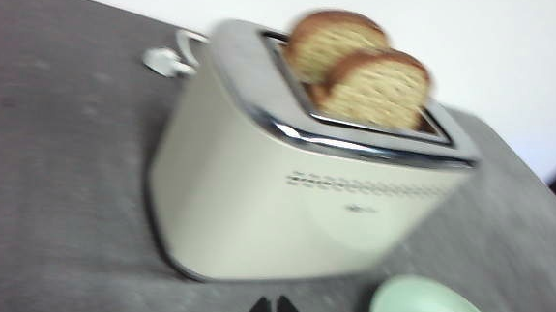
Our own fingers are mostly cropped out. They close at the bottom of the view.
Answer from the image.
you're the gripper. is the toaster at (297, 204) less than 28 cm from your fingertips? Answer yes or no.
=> Yes.
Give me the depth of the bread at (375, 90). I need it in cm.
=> 33.6 cm.
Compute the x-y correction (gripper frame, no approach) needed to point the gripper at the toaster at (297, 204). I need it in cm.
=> Right by 1.6 cm, down by 4.3 cm.
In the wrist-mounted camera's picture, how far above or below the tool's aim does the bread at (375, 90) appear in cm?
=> Up by 3.4 cm.
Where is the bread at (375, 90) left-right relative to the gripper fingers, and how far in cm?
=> Right by 7.6 cm.
